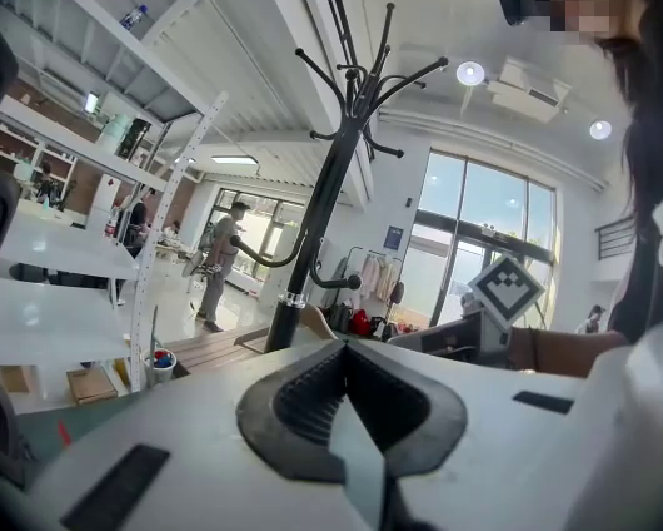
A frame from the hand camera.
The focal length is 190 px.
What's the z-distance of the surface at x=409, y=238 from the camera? 3541mm, roughly.
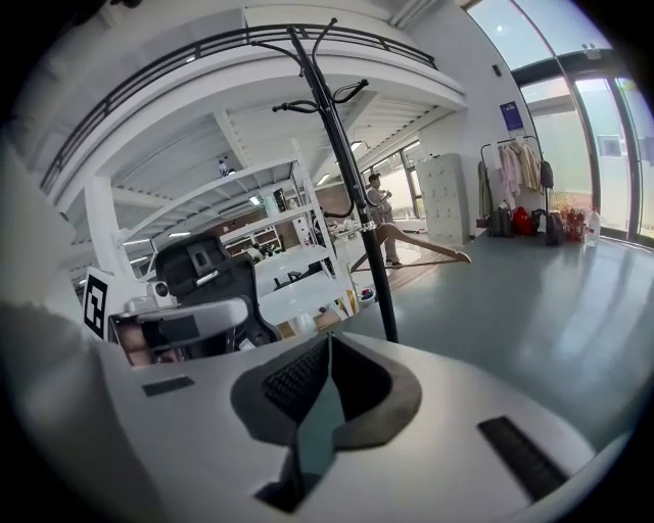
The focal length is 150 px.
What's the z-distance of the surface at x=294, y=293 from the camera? 1668mm, roughly.
